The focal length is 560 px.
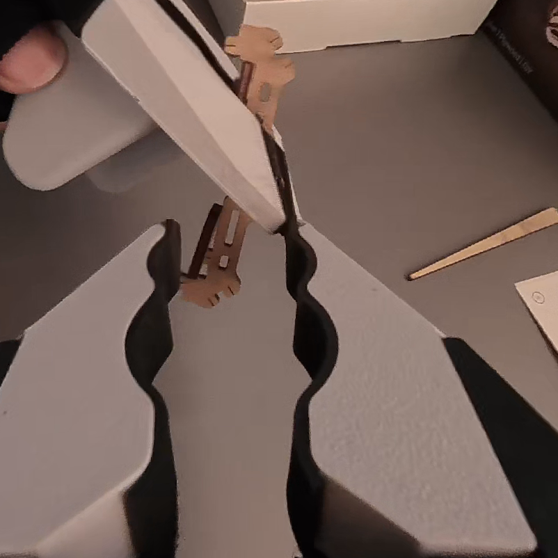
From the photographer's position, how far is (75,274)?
0.726 ft

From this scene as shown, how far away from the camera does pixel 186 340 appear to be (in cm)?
22.2

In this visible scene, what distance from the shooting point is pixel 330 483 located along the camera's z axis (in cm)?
7.1

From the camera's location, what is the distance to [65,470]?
2.78 inches

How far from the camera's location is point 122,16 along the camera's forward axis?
120mm

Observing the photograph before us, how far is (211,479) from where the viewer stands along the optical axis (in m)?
0.202
